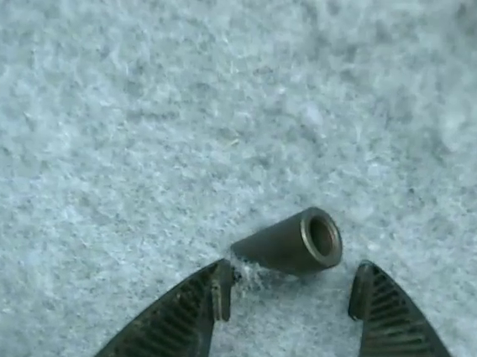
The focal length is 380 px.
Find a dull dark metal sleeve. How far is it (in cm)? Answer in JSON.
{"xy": [284, 243], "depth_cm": 11.1}
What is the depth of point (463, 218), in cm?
11.4
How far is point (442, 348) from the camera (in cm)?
8.6
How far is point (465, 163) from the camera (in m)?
0.111
